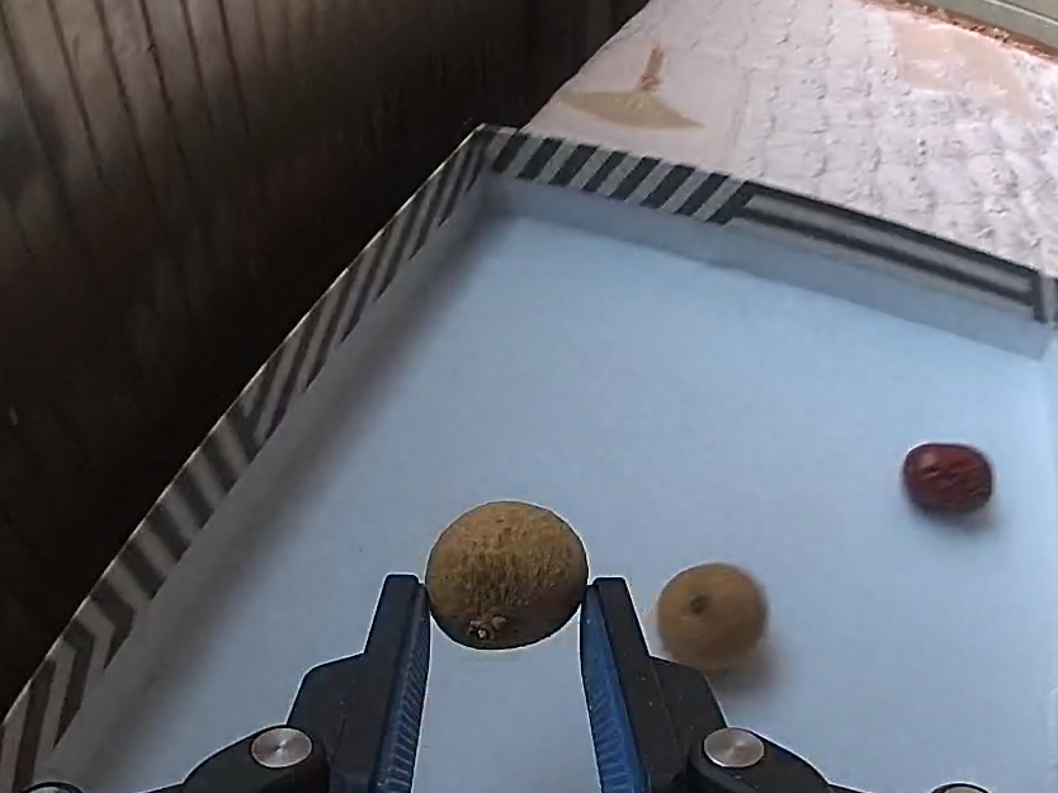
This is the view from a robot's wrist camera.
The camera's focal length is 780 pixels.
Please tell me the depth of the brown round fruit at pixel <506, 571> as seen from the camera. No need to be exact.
The depth is 11cm.
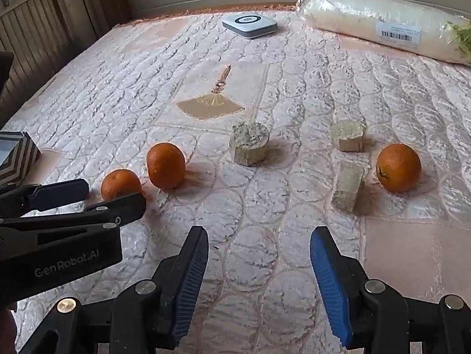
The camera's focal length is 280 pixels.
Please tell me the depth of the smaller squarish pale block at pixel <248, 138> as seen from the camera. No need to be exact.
The depth is 20cm.
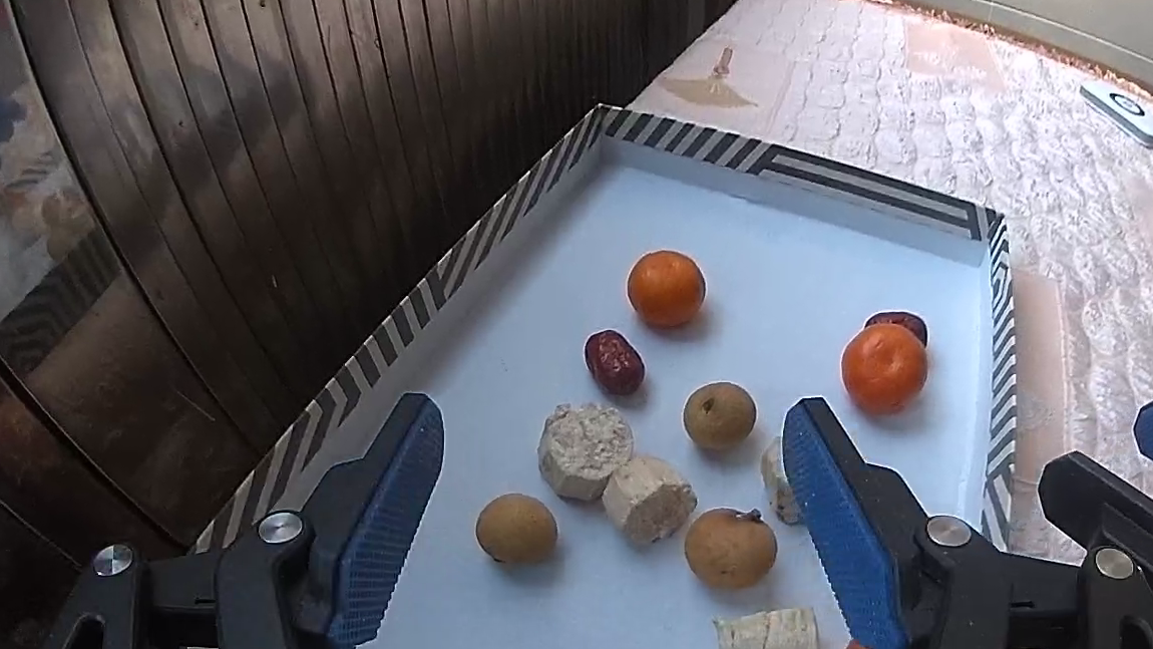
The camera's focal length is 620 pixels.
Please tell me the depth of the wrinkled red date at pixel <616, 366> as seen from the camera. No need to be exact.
The depth is 23cm.
